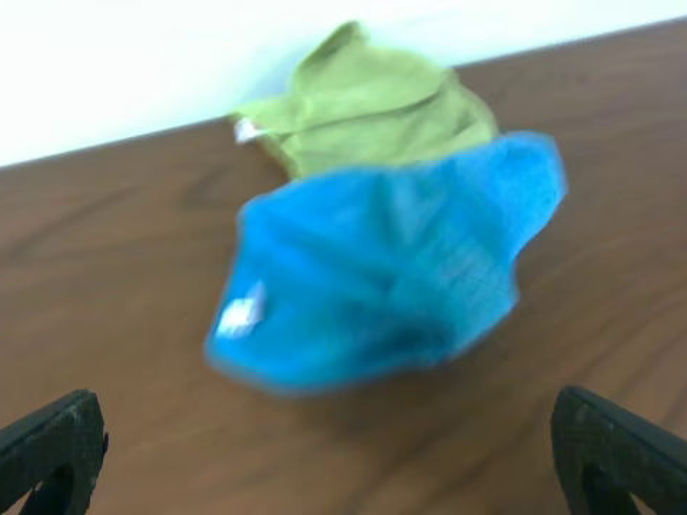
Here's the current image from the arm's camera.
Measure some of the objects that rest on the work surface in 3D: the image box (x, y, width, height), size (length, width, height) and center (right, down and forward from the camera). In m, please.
blue cloth: [206, 133, 359, 260], [0.224, 0.120, 0.057], [0.028, 0.002, 0.278] m

